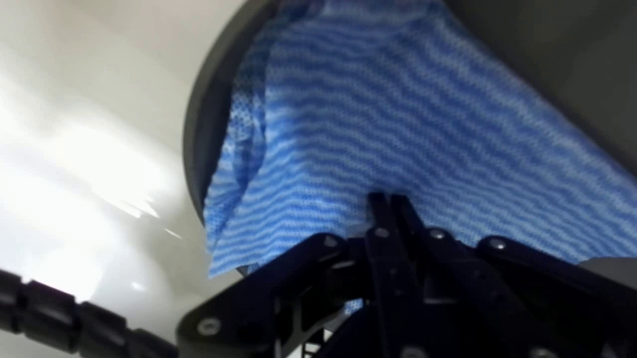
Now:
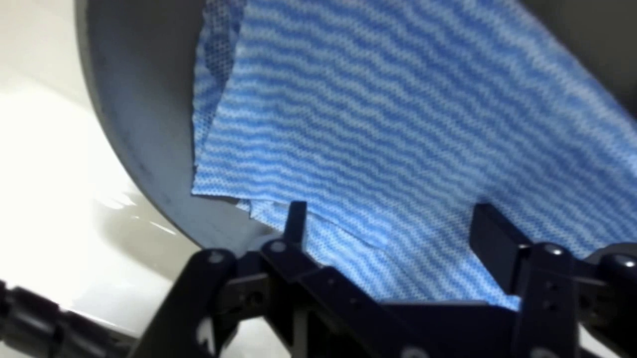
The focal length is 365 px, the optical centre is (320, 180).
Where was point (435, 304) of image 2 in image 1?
on the gripper
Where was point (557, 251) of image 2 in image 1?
on the gripper
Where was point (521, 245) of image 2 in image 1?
on the gripper
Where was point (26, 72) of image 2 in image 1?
[85, 94]
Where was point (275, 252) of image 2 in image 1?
on the gripper
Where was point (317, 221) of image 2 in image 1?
hidden
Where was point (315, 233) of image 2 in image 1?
hidden
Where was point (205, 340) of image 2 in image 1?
on the gripper
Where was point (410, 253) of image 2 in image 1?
hidden
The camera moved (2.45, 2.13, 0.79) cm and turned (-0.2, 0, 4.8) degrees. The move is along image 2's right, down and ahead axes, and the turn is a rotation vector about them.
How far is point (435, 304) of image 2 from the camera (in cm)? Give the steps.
Match in image 1: it moves with the camera, so can't triangulate
Depth ≈ 9.6 cm
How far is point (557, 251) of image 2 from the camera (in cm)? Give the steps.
Match in image 1: it moves with the camera, so can't triangulate
Depth ≈ 11.7 cm
